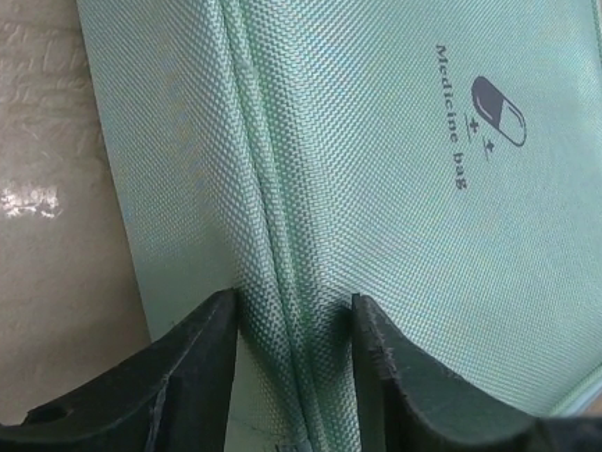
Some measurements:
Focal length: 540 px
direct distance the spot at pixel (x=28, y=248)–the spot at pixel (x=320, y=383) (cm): 11
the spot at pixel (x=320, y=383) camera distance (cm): 14
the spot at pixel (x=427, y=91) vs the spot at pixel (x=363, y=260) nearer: spot at pixel (x=363, y=260)
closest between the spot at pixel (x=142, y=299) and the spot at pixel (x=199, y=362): spot at pixel (x=199, y=362)
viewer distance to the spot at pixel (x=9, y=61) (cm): 19
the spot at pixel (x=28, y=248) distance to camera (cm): 19
